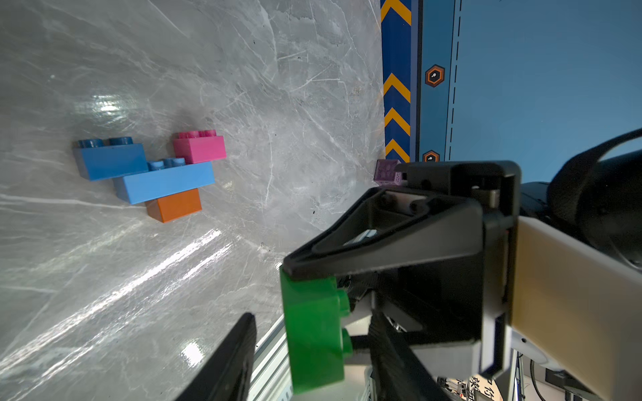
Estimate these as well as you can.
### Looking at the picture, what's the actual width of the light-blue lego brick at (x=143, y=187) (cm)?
1.9 centimetres

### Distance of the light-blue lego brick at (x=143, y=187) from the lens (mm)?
162 millimetres

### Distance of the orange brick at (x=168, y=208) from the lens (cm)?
17.6 centimetres

